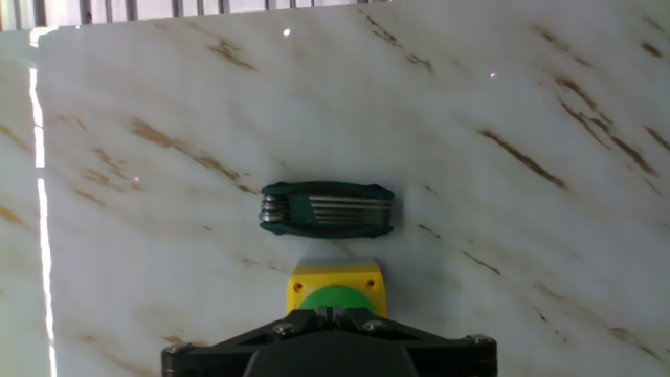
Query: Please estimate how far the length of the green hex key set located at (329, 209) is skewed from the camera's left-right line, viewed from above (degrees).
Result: 0°.
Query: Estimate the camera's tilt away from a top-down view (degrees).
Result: 3°.
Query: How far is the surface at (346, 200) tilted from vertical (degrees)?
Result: 89°.
